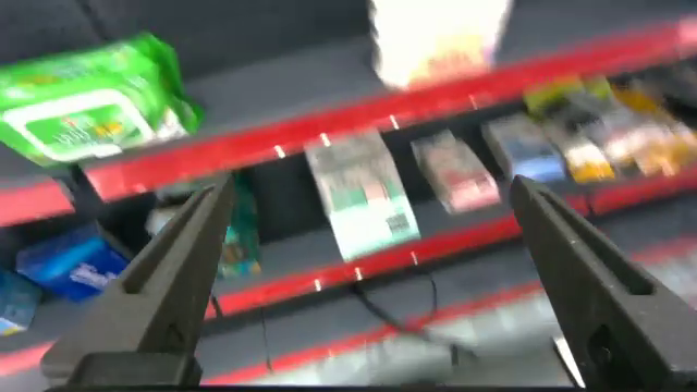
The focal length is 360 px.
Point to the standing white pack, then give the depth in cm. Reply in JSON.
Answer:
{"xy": [438, 39], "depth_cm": 39.7}

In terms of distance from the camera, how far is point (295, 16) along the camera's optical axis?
59.4 centimetres

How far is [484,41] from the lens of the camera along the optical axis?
41.5 cm

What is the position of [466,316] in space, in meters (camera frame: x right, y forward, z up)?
(0.354, 1.075, -0.348)

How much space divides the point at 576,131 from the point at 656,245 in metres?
0.591

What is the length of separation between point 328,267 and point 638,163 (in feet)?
2.534

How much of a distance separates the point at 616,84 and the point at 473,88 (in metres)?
0.810

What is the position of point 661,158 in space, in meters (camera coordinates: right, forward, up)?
(0.735, 0.842, 0.097)

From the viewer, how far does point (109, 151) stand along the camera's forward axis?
0.414 meters

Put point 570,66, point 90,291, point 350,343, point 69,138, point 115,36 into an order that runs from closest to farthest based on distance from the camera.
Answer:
point 69,138
point 570,66
point 115,36
point 90,291
point 350,343

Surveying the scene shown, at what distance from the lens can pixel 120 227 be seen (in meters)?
0.862

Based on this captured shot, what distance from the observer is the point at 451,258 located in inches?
44.63

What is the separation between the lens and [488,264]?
1128 millimetres

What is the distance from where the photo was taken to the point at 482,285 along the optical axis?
43.05 inches

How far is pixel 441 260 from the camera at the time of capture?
1.134 metres

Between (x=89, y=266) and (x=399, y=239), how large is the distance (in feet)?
1.990

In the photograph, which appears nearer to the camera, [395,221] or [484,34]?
[484,34]

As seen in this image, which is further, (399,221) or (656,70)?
(656,70)
